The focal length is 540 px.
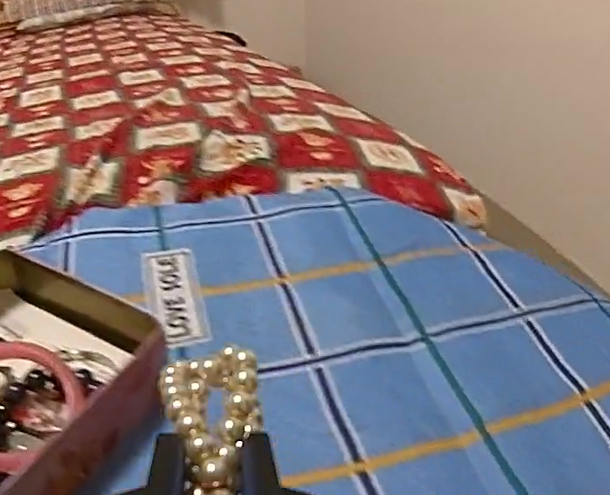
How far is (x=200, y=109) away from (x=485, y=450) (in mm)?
600

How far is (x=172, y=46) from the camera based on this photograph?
3.891 ft

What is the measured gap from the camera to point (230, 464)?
11.3cm

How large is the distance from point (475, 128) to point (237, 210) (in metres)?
1.355

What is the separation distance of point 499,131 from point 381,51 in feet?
2.158

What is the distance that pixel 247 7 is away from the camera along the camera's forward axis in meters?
2.324

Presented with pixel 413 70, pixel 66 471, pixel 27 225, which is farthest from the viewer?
pixel 413 70

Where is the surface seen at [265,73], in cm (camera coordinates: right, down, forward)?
(-6.6, -33.8, 99.5)

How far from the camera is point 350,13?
2.077m

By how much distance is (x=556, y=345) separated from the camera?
0.330 metres

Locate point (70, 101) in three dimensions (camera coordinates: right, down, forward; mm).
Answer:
(-389, -262, 831)

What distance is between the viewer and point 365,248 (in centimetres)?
41.2

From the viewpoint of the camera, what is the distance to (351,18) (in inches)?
81.68

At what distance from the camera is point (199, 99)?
0.780 m

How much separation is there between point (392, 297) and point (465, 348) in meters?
0.064

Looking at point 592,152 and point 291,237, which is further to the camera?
point 592,152

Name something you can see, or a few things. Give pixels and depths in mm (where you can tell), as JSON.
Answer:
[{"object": "open metal tin", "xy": [83, 280]}, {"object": "blue checked cloth", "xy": [484, 402], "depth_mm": 295}, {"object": "red patterned quilt", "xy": [14, 158], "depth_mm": 578}, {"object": "pink bangle", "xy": [57, 384]}, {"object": "cream pearl necklace", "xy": [214, 489]}]

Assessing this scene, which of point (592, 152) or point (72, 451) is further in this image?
point (592, 152)
